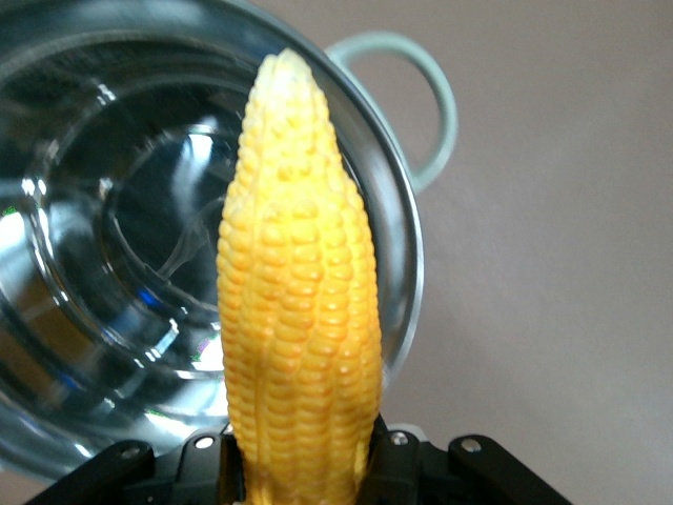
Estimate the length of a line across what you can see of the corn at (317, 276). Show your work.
Actual size ≈ 4.0 cm
Opposite edges: (218, 284), (374, 272)
Size in the image = √((374 - 218)² + (284 - 272)²) = 156 px
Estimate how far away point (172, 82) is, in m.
0.21
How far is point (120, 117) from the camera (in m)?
0.23
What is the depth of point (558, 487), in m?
0.41
